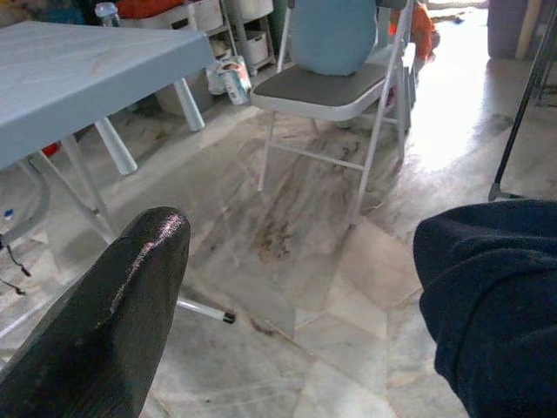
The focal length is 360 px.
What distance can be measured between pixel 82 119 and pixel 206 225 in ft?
2.815

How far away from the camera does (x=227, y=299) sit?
102.9cm

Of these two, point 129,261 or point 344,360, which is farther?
point 344,360

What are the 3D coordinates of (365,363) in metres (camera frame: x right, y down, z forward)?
(0.200, 0.369, 0.837)

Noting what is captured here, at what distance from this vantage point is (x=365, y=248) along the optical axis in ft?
3.543

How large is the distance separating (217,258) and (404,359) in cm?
62.3

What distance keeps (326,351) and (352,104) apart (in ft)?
2.091

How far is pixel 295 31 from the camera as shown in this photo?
3.706 ft

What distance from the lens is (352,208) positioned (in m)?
1.213

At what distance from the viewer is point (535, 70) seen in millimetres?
988

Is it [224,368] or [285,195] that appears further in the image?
[285,195]

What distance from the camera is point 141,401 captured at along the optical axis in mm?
75

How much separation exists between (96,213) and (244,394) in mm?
574

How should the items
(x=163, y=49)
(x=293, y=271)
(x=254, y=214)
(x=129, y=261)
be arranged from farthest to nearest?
(x=254, y=214), (x=293, y=271), (x=163, y=49), (x=129, y=261)

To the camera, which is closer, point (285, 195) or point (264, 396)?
point (264, 396)

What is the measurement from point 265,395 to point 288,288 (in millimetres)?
288

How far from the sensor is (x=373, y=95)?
1019 mm

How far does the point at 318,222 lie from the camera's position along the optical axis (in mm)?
1194

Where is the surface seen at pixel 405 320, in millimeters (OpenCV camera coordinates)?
(314, 285, 896)

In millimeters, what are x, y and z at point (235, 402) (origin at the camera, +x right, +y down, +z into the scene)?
(-107, 456, 825)

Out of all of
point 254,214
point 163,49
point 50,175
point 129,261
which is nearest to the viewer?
point 129,261

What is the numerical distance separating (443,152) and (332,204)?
514 mm

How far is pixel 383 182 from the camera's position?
1300 mm
